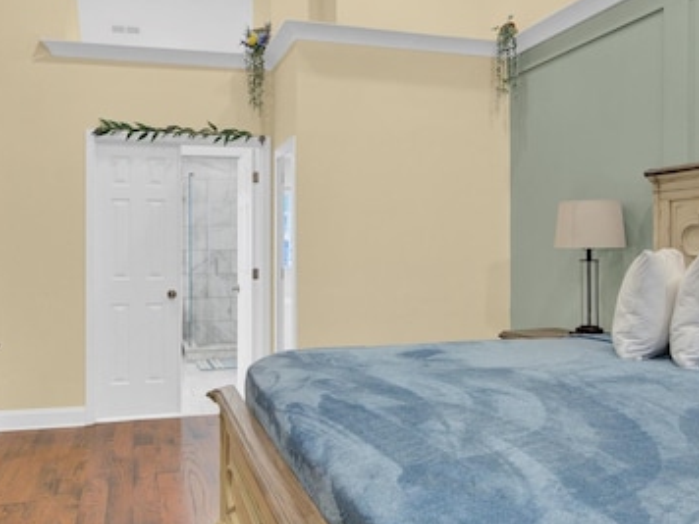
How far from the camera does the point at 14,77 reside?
4264 millimetres

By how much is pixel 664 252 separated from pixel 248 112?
3174 millimetres

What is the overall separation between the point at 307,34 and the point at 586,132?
1848 mm

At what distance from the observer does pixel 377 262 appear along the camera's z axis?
168 inches

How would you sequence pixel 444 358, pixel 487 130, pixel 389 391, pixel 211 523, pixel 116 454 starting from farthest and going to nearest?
pixel 487 130 > pixel 116 454 > pixel 211 523 > pixel 444 358 > pixel 389 391

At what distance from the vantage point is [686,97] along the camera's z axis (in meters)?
3.03

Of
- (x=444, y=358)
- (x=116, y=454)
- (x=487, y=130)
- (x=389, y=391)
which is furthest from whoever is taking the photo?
(x=487, y=130)

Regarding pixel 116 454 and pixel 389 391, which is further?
pixel 116 454

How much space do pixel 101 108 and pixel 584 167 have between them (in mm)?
3280

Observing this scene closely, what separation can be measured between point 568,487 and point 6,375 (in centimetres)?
424

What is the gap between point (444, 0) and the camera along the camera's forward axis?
191 inches

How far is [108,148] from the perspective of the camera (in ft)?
14.7

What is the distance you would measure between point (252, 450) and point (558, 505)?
101cm

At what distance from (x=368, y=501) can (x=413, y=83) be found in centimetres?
366

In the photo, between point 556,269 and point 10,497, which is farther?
point 556,269

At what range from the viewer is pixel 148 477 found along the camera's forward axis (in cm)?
336

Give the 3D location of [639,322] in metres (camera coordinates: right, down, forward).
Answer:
(1.07, 0.23, 2.33)

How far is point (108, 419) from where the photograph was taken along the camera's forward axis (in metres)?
4.51

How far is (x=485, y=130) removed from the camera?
4.46 metres

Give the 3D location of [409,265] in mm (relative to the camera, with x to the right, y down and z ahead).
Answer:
(411, 29, 4325)

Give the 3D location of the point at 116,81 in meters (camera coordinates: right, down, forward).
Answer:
(-1.68, -1.30, 4.48)

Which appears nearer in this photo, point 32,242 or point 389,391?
point 389,391

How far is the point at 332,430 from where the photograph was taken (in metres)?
1.43
